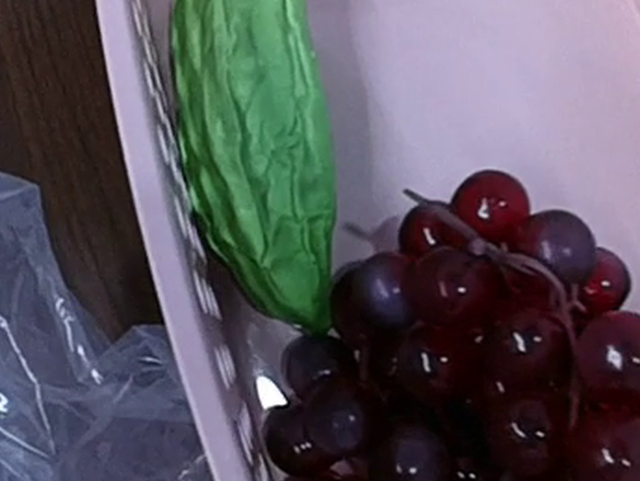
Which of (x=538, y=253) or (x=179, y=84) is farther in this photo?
(x=179, y=84)

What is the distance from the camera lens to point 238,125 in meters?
0.153

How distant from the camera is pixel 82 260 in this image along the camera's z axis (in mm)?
182

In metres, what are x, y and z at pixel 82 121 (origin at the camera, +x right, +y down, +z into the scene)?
(-0.076, -0.038, 0.189)

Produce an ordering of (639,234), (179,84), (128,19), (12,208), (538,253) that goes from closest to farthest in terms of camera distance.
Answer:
(128,19), (538,253), (179,84), (12,208), (639,234)

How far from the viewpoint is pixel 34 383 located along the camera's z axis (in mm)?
171

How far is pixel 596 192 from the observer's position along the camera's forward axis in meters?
0.211

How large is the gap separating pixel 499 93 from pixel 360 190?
0.206 ft

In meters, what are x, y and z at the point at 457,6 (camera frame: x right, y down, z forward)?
(0.048, -0.085, 0.214)

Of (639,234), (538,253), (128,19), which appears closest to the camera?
(128,19)

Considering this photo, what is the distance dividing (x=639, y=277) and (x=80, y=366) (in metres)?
0.191

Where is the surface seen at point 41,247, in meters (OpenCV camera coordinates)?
(-0.085, 0.002, 0.180)

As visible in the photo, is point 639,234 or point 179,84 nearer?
point 179,84

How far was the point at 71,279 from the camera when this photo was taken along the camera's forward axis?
0.181 metres

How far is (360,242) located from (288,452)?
68mm

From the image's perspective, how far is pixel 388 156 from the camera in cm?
20.0

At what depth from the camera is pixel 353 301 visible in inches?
6.43

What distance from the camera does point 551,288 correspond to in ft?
0.424

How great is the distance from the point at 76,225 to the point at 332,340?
0.085 m

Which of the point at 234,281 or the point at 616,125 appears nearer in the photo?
the point at 234,281

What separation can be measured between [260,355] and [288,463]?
34 millimetres

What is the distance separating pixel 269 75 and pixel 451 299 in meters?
0.071

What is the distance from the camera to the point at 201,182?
158 mm
